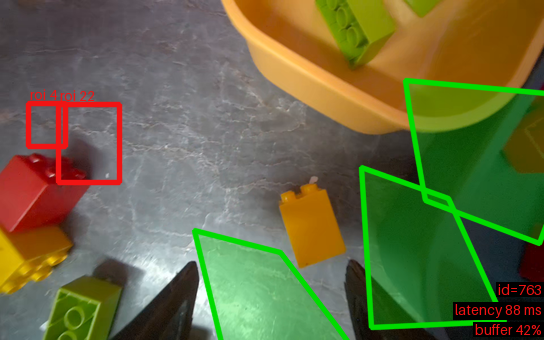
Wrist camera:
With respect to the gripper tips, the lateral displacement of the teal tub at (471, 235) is 155 mm right.
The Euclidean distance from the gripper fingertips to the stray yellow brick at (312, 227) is 42 mm.
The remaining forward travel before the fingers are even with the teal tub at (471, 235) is 43 mm.
